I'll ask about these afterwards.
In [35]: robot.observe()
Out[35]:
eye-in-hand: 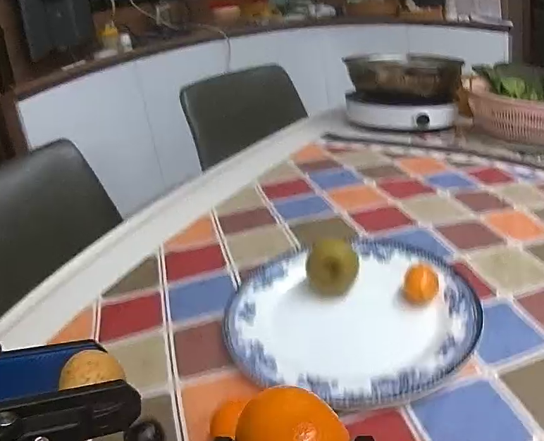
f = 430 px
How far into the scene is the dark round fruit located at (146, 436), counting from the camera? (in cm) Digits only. 25.0
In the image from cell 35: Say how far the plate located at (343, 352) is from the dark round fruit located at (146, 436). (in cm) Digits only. 16.2
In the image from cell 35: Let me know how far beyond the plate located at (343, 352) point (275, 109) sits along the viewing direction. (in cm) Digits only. 80.6
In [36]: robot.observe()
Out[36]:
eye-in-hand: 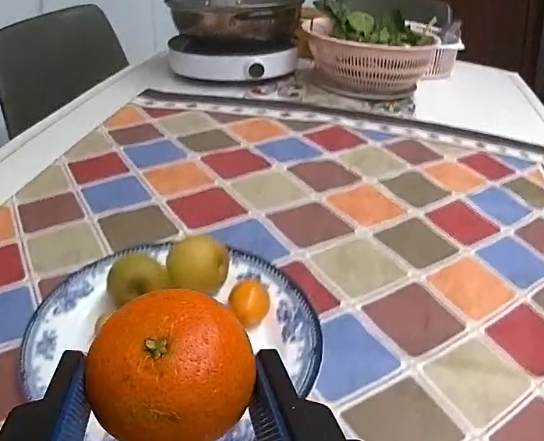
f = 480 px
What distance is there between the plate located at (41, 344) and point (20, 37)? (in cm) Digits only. 77.6
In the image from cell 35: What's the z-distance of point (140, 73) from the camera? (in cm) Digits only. 120.6
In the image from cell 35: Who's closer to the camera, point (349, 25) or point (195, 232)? point (195, 232)
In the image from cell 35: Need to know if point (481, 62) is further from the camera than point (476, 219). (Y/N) Y
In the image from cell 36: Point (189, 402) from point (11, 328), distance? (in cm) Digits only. 31.3
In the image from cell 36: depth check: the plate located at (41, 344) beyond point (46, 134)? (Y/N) N
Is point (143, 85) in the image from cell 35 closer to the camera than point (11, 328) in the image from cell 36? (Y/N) N
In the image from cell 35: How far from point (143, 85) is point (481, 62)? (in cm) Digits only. 141.4
